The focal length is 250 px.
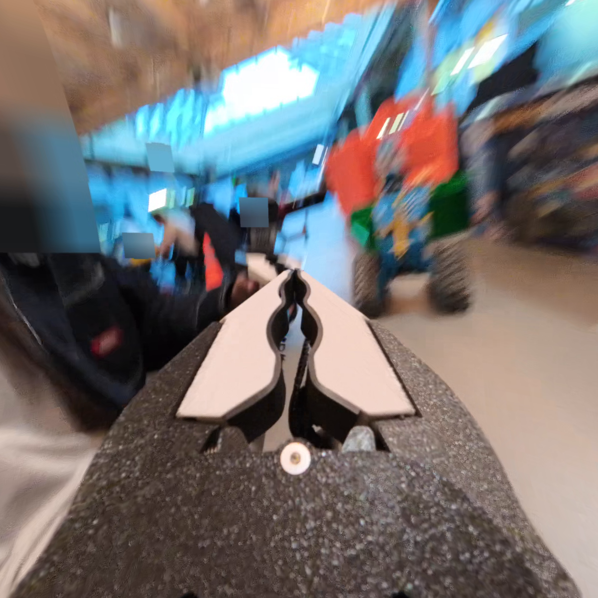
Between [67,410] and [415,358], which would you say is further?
[67,410]

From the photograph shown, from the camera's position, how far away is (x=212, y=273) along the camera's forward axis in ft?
8.631

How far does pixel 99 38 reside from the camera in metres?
3.291

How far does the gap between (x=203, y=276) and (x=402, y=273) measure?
3545 mm

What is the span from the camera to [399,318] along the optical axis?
369 mm

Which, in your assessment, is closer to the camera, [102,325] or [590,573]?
[590,573]

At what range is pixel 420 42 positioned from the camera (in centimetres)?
404.5

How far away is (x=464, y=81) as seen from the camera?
398.1 cm

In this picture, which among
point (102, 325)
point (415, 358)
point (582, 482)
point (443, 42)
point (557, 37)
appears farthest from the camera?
point (443, 42)

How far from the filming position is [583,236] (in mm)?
349

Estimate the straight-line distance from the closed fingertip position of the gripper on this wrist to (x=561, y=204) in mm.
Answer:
445

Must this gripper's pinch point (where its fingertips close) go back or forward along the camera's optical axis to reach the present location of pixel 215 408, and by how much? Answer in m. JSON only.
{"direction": "back", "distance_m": 0.087}

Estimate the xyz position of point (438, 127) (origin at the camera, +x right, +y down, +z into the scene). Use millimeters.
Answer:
(388, -477, 700)

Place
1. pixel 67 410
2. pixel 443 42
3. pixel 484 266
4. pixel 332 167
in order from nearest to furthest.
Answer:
pixel 67 410 < pixel 484 266 < pixel 332 167 < pixel 443 42

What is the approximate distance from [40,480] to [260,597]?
0.402m

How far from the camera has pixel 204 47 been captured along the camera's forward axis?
12.608 ft

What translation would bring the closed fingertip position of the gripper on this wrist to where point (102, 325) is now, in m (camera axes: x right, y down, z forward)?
(-0.293, 0.054, 0.222)

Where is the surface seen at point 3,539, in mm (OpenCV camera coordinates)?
(-291, 237, 247)

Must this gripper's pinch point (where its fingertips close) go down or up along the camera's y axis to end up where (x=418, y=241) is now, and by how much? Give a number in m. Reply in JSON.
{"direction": "up", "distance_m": 0.062}

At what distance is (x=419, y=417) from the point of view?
63mm

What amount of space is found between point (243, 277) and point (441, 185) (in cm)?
66.4

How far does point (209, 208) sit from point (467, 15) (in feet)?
17.455

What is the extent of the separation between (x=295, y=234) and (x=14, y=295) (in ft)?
3.642

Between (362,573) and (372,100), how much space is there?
617.8 cm

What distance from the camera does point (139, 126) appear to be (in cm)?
456.1

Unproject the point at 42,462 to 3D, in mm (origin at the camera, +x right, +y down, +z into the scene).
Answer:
(-292, 186, 286)

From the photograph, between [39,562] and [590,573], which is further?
[590,573]
